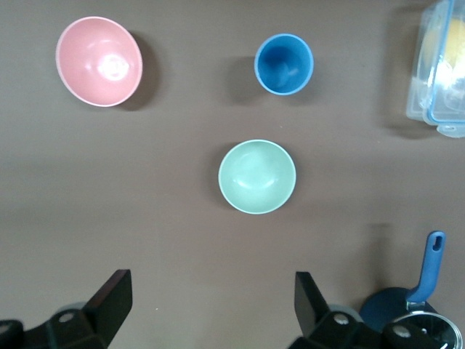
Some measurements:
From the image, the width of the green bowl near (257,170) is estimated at 0.14m.
